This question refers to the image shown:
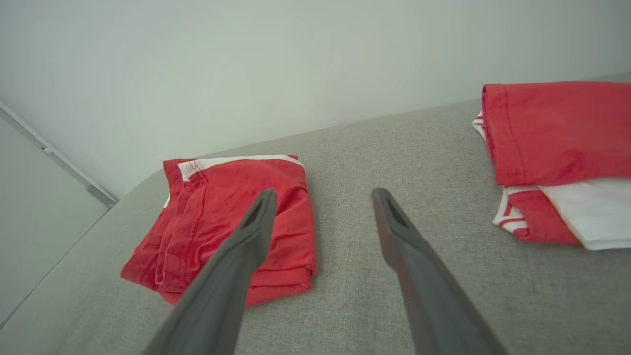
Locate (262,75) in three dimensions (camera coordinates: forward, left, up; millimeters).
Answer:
(496, 111, 207)

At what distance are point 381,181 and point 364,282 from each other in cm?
10.0

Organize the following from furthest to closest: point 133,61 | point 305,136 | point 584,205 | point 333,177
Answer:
point 133,61 > point 305,136 > point 333,177 > point 584,205

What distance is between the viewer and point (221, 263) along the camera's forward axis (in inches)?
2.79

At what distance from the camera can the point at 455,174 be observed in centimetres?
20.9

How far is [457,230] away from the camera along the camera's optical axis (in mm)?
171

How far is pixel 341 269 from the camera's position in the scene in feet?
0.59

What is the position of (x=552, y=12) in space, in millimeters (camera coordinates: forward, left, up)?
(301, -312, 216)

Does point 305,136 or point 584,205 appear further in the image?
point 305,136

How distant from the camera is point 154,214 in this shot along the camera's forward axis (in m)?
0.35

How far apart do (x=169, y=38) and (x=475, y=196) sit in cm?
58.8

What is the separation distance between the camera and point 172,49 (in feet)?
1.62

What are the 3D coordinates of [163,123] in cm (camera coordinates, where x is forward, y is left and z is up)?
(63.6, 40.6, 14.0)

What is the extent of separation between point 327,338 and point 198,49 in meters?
0.55

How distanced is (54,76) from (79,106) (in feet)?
0.29

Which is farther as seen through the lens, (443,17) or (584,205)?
(443,17)

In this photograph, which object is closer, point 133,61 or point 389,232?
point 389,232

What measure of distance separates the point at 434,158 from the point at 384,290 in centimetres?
13.8

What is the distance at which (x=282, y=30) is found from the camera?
42.8cm

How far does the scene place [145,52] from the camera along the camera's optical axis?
50.8cm

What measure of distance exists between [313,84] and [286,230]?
1.230 feet

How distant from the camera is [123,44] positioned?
0.50 m

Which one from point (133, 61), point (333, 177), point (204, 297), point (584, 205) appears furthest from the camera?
point (133, 61)
